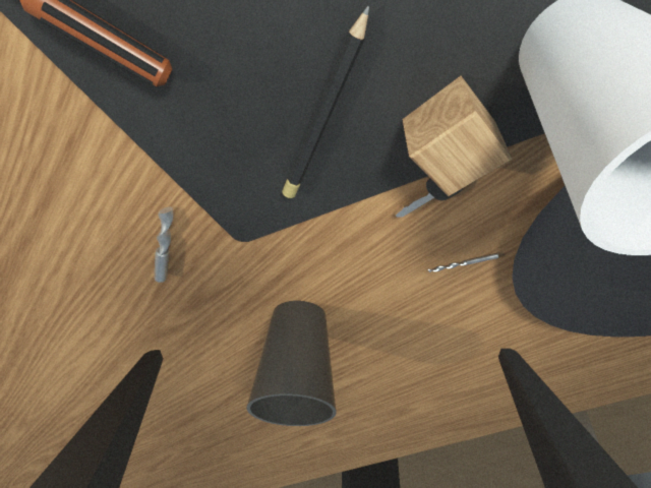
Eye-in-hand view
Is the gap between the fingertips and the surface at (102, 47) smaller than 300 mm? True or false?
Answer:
true
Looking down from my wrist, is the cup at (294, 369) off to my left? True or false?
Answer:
true
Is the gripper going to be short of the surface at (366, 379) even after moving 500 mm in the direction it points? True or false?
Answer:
false
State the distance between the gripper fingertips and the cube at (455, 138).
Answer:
127 mm
